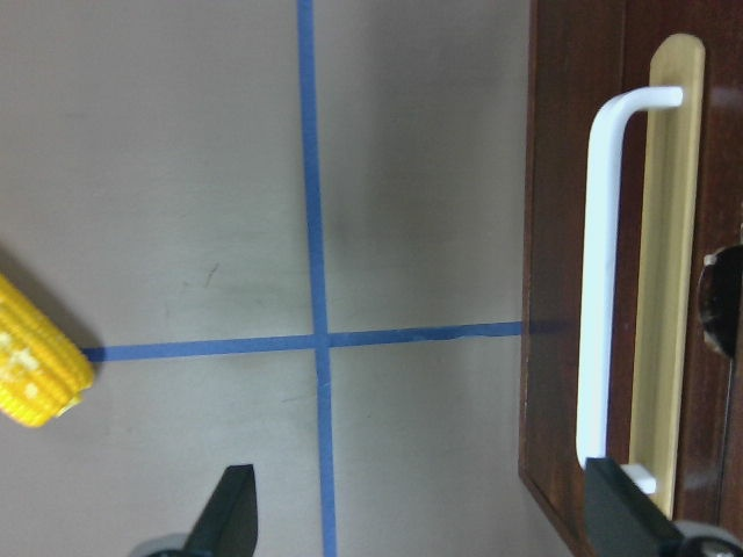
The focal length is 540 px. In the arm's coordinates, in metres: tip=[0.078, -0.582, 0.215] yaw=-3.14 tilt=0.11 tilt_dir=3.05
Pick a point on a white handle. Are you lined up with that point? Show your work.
White handle: pixel (610, 122)
Spot straight below the gripper: (361, 325)
Error right in the image: about 0.086 m
Error up in the image: about 0.110 m
Image right, in the arm's axes = (cos(yaw), sin(yaw)) = (cos(-3.14), sin(-3.14)) = (-1.000, -0.002)
Image up, in the arm's axes = (-sin(yaw), cos(yaw)) = (0.002, -1.000)
Move = error right * image right + error up * image up = 0.086 * (-1.000, -0.002) + 0.110 * (0.002, -1.000) = (-0.086, -0.110) m
Goal = tip + move = (0.078, -0.582) + (-0.086, -0.110) = (-0.008, -0.692) m
Distance to move = sqrt((-0.086)^2 + (-0.110)^2) = 0.140 m
Lined up (within 0.02 m)? 0.140 >= 0.02, so no
